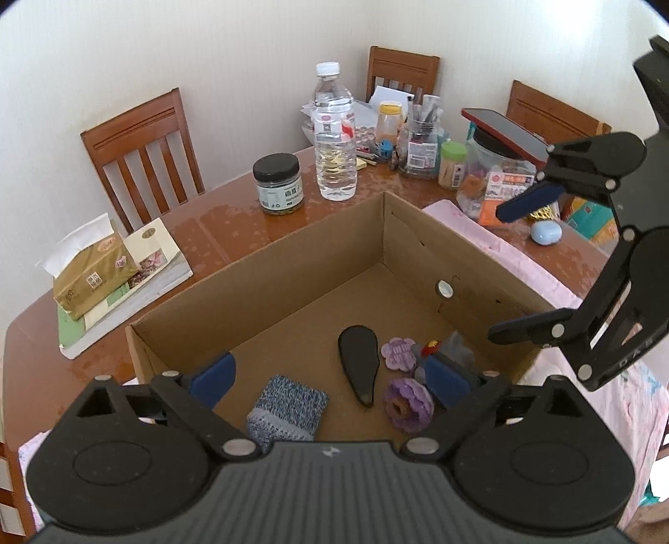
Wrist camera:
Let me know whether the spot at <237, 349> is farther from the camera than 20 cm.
Yes.
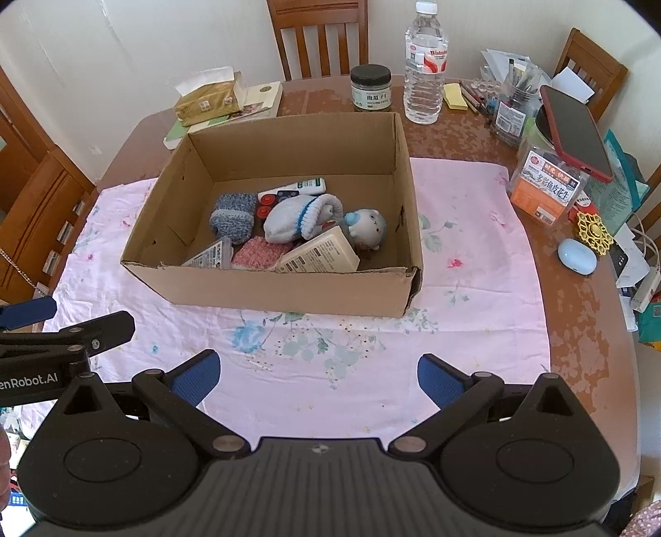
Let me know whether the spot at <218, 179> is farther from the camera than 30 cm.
Yes.
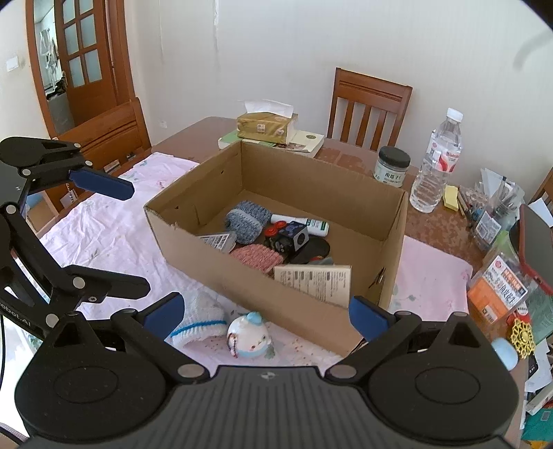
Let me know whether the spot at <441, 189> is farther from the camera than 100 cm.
No.
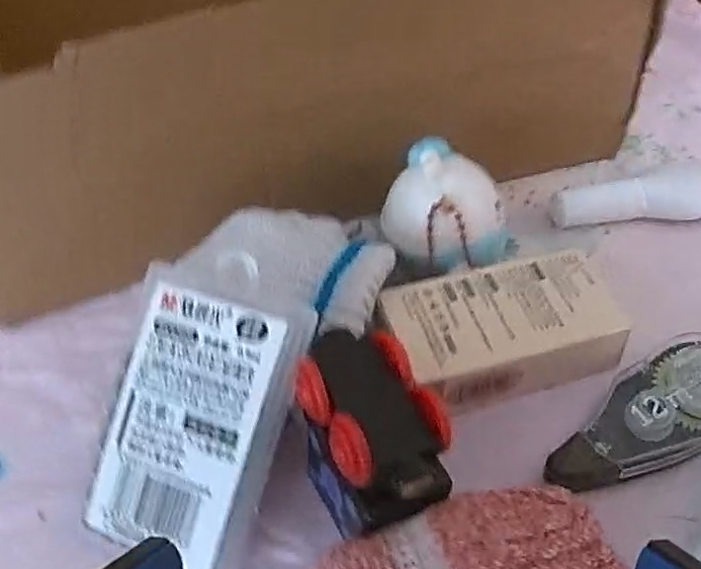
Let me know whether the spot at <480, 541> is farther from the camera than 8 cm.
Yes.
